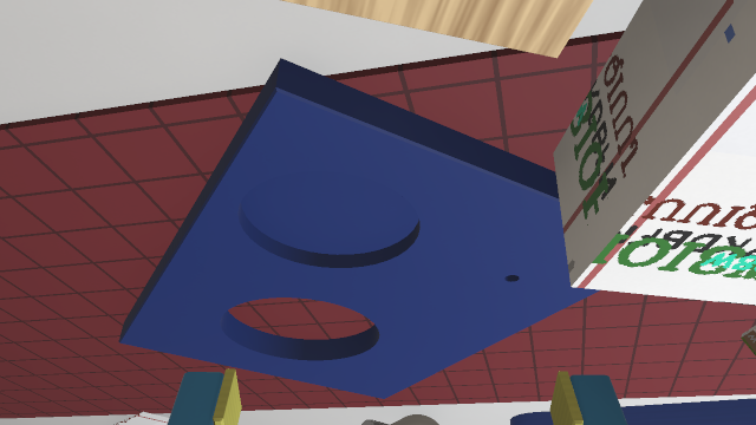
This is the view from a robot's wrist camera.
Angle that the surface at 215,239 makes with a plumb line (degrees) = 90
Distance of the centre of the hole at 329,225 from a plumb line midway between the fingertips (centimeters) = 1.8
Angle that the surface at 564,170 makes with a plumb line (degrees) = 0
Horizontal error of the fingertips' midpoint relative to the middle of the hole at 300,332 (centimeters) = 7.3
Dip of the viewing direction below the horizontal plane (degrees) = 33
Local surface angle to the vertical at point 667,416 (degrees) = 0
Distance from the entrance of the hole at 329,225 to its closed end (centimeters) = 0.4
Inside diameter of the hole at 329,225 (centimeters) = 4.6
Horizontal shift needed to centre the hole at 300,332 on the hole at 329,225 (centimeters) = 7.2
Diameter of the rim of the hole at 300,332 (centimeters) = 5.4
